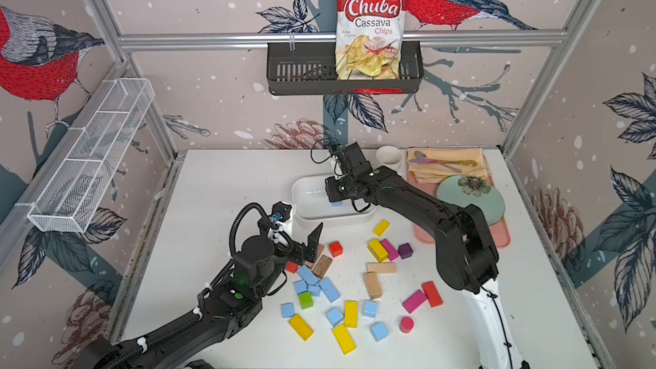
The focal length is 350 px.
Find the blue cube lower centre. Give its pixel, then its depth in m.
(334, 315), 0.855 m
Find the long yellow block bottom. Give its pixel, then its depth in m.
(346, 343), 0.822 m
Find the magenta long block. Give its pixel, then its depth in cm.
(413, 301), 88.2 cm
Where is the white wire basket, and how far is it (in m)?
(119, 104), 0.914 m
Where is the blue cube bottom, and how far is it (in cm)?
(379, 331), 83.2 cm
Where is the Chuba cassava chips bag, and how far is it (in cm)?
(370, 11), 83.8 cm
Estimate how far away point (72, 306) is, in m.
0.794
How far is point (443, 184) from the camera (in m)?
1.106
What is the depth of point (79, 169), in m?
0.761
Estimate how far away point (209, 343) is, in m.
0.552
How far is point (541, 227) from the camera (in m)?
1.080
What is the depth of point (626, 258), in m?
0.798
